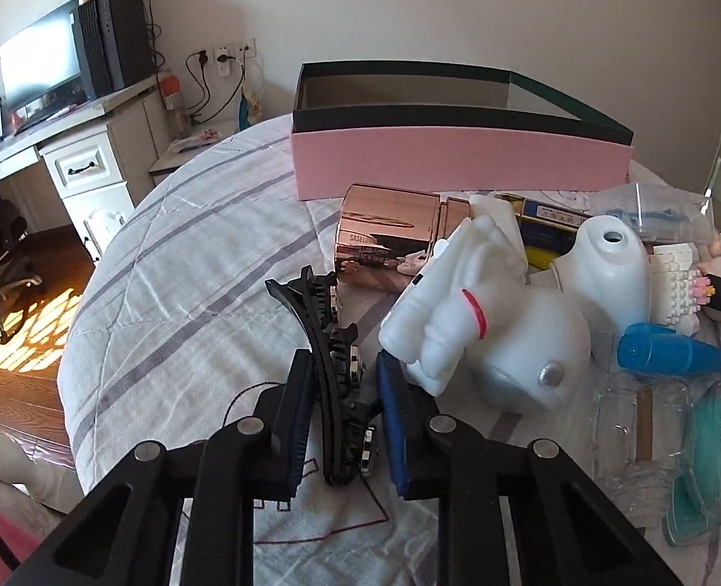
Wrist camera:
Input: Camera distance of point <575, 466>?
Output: 0.062 meters
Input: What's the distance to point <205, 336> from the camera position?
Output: 0.133 meters
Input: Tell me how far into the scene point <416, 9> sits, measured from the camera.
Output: 0.997 meters
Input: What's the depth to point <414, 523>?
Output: 0.084 meters
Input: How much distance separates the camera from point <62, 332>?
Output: 0.978 meters
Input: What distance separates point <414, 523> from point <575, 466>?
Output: 0.049 meters
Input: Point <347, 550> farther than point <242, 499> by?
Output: 0.021 meters
